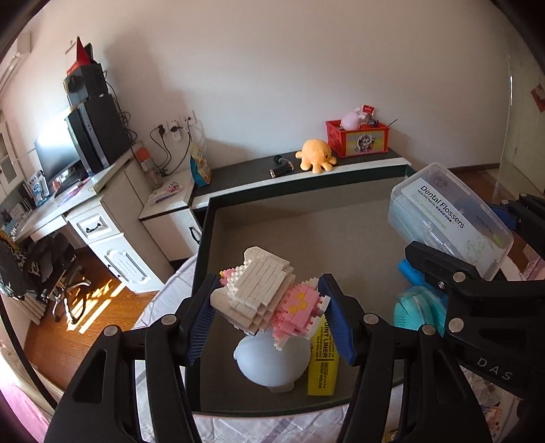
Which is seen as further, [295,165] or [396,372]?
[295,165]

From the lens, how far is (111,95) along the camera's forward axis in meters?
0.737

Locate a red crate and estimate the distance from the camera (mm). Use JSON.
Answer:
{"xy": [358, 137], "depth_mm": 985}

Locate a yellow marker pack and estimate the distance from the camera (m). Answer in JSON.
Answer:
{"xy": [322, 361], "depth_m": 0.132}

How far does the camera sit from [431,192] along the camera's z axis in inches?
3.94

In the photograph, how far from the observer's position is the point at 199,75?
0.867 m

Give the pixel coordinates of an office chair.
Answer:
(51, 269)

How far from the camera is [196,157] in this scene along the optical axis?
0.997 m

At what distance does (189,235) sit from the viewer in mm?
1037

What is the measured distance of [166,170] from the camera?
1.153 metres

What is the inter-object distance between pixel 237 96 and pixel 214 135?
0.264 metres

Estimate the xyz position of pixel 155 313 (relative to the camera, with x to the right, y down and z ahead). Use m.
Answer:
(-0.131, 0.105, 0.204)

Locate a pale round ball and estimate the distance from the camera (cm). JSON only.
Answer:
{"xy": [272, 361], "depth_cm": 10.0}

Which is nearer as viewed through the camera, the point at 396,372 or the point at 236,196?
the point at 396,372

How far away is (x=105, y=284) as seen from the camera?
1.185m

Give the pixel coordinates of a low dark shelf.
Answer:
(306, 173)

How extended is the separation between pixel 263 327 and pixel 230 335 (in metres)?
0.107

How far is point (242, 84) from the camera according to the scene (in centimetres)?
93.6

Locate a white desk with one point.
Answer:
[85, 204]

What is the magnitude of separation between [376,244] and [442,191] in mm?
134

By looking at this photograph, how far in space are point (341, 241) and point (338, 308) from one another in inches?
6.57

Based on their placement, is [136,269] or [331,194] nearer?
[331,194]

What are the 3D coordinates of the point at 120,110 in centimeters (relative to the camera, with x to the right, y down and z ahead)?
(-86.6, -66.6, 86.7)
